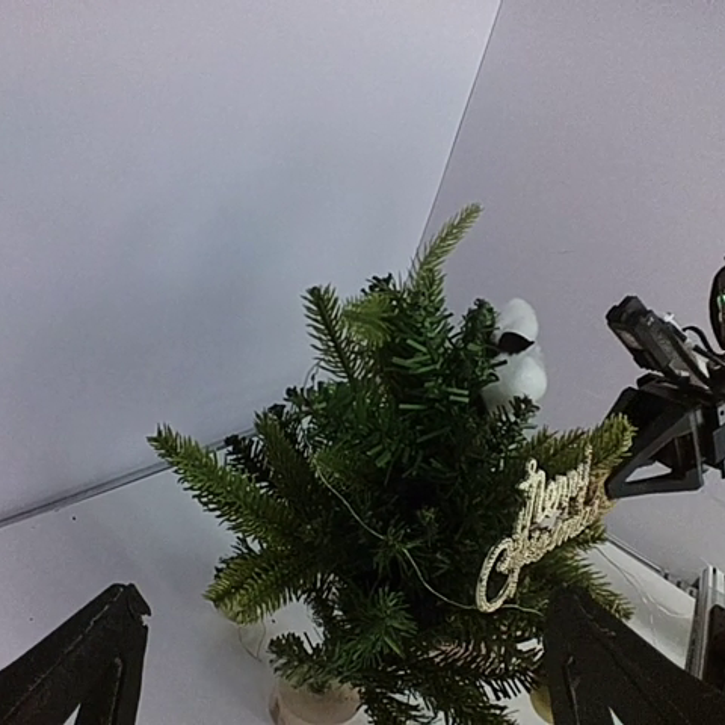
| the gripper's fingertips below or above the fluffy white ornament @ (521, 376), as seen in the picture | below |
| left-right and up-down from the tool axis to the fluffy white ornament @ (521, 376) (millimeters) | 82 right, then 23 down |
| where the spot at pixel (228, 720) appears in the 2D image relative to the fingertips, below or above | below |
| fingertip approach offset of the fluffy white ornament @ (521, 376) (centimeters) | 14.7 |
